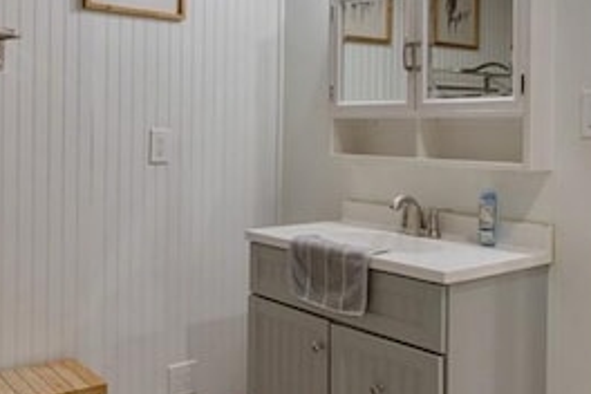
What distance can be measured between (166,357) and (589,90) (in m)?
1.71

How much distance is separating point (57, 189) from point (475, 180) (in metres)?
1.36

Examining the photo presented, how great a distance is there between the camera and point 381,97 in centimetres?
239

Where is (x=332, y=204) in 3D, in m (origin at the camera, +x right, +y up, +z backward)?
(0.13, -0.02, -2.76)

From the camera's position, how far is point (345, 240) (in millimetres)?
2232

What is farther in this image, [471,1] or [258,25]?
[258,25]

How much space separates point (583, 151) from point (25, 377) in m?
1.77

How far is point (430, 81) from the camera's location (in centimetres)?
223

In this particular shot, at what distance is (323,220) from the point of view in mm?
2791

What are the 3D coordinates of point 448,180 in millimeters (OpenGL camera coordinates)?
(489, 64, -2347)

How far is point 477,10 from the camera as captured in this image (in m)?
2.11

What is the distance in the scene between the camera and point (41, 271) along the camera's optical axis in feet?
7.60

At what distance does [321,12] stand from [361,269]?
1174 millimetres

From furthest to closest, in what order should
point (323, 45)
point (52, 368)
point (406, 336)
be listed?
point (323, 45) → point (52, 368) → point (406, 336)

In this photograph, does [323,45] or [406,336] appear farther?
[323,45]

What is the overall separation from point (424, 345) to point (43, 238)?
1.26 meters

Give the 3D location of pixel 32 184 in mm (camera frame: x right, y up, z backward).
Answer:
(-871, 42, -2261)

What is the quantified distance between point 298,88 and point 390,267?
1148mm

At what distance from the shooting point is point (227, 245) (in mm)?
2823

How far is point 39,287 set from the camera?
2.32m

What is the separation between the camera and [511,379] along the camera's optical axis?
201 centimetres

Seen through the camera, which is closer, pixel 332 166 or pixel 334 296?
pixel 334 296

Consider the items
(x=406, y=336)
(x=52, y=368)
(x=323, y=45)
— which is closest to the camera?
(x=406, y=336)
